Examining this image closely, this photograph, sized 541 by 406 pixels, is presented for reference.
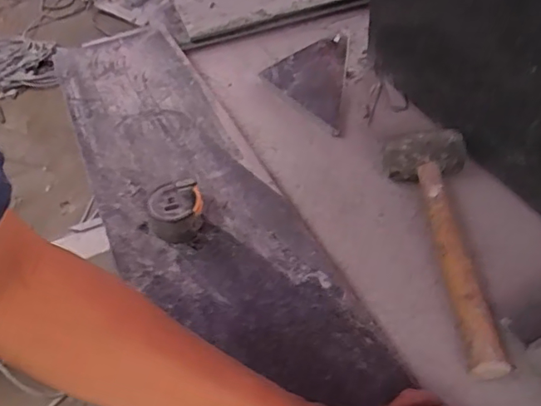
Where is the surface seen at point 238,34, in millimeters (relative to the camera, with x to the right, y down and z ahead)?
(-65, -336, 1056)

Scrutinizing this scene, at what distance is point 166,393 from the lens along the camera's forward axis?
14.46 inches

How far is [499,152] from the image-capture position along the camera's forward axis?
690 millimetres

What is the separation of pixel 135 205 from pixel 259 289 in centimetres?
21.8

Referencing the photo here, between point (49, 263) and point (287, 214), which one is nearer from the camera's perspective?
point (49, 263)

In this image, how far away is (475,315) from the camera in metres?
0.534

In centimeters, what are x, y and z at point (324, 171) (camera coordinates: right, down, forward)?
(7.7, -4.5, 76.1)

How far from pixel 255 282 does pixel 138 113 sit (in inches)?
15.74

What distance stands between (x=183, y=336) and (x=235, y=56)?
75.2 centimetres

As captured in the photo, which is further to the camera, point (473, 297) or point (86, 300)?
point (473, 297)

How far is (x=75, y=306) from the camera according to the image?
1.117ft

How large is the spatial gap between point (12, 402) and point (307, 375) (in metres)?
1.084

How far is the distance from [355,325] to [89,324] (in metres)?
0.287

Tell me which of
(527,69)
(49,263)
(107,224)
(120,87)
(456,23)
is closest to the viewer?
(49,263)

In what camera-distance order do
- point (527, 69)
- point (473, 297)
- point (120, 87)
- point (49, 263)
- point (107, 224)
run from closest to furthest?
point (49, 263) → point (473, 297) → point (527, 69) → point (107, 224) → point (120, 87)

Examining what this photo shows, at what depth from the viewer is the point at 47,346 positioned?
0.335 meters

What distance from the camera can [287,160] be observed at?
0.802 metres

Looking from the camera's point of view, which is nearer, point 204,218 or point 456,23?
point 204,218

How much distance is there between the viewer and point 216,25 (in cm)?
104.8

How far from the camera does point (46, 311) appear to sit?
0.333 metres

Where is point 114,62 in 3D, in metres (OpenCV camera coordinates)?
(-0.290, -0.259, 0.974)

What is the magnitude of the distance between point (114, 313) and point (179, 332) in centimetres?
5.0

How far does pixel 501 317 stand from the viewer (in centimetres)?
53.7
